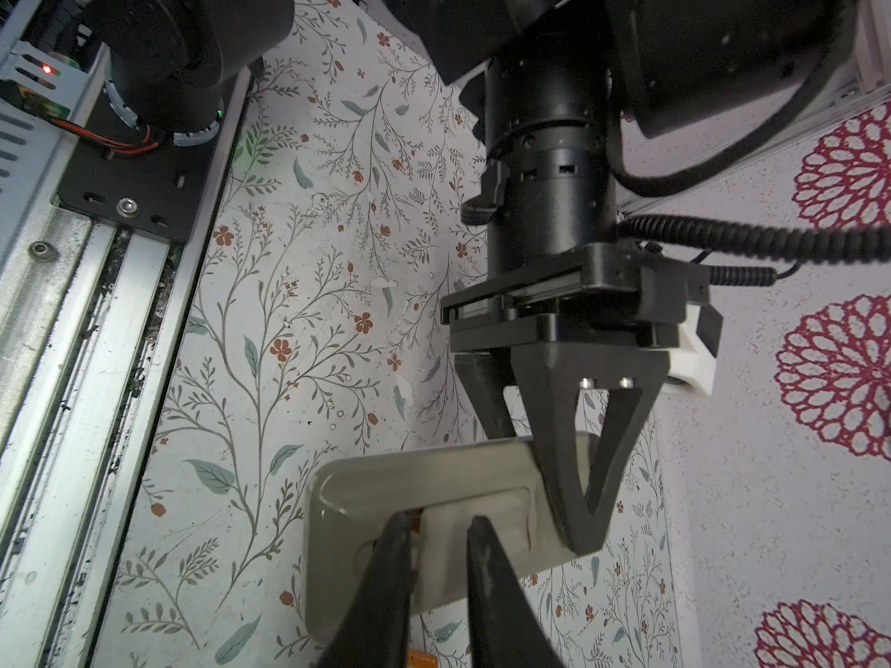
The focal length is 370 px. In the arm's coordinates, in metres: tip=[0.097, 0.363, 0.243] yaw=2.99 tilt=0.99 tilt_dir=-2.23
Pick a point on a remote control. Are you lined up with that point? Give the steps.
Remote control: at (444, 549)
Where the gripper would land if lowered straight down: (247, 495)
Gap right in the image ≈ 0.019 m
Gap up in the image ≈ -0.008 m
Image right, in the arm's axes = (cos(yaw), sin(yaw)) = (cos(2.99), sin(2.99)) = (-0.989, 0.151)
Image up, in the arm's axes = (-sin(yaw), cos(yaw)) = (-0.151, -0.989)
Move = gap right × image right + gap up × image up = 0.019 × (-0.989, 0.151) + (-0.008) × (-0.151, -0.989) = (-0.018, 0.011) m
Target = tip + move = (0.097, 0.363) + (-0.018, 0.011) = (0.079, 0.374) m
Distance to move = √((-0.018)² + 0.011²) = 0.021 m
Lined up (within 0.02 m)? 0.021 ≥ 0.02, so no
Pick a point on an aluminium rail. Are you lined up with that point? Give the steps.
Aluminium rail: at (84, 347)
Where the gripper would land if lowered straight down: (247, 495)
Gap right in the image ≈ -0.104 m
Gap up in the image ≈ 0.081 m
Image right, in the arm's axes = (cos(yaw), sin(yaw)) = (cos(2.99), sin(2.99)) = (-0.989, 0.151)
Image up, in the arm's axes = (-sin(yaw), cos(yaw)) = (-0.151, -0.989)
Move = gap right × image right + gap up × image up = -0.104 × (-0.989, 0.151) + 0.081 × (-0.151, -0.989) = (0.091, -0.096) m
Target = tip + move = (0.097, 0.363) + (0.091, -0.096) = (0.188, 0.267) m
Distance to move = √(0.091² + (-0.096)²) = 0.132 m
Lined up (within 0.02 m)? 0.132 ≥ 0.02, so no
